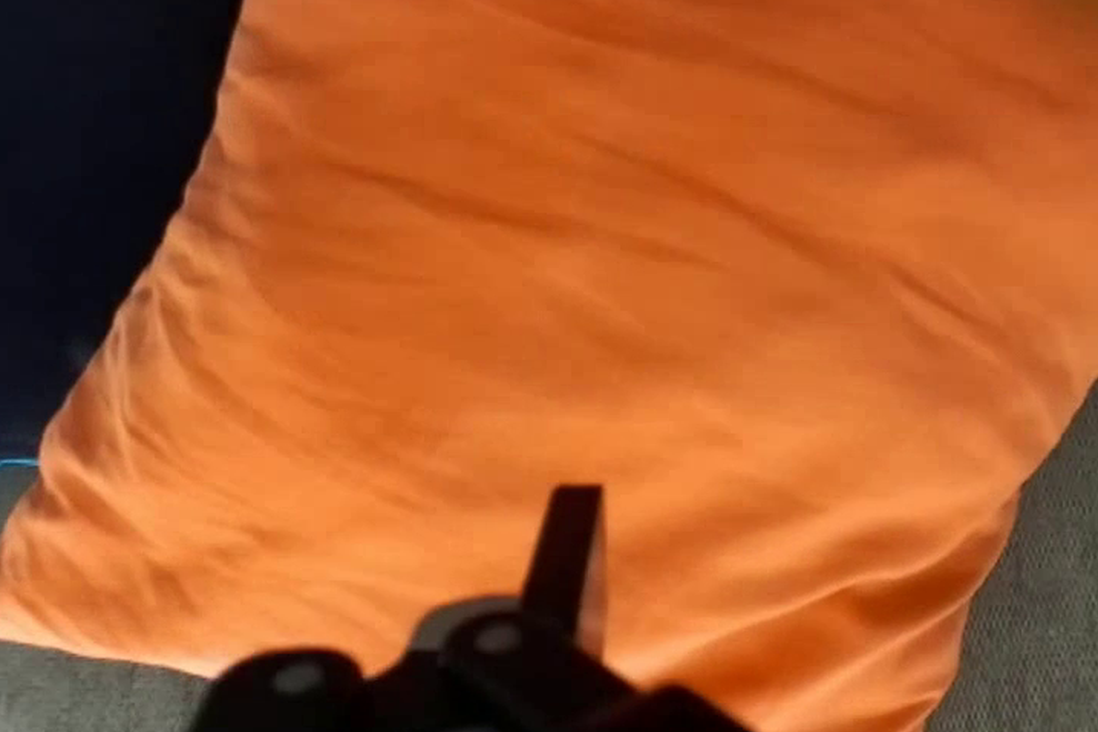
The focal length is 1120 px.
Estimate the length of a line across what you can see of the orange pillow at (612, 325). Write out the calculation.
Actual span ≈ 32.2 cm
Opposite edges: (209, 141), (1013, 509)
Apparent span = √((1013 − 209)² + (509 − 141)²) = 884 px
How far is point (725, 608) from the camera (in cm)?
40.2
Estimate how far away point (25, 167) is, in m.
0.469
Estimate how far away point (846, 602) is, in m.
0.429
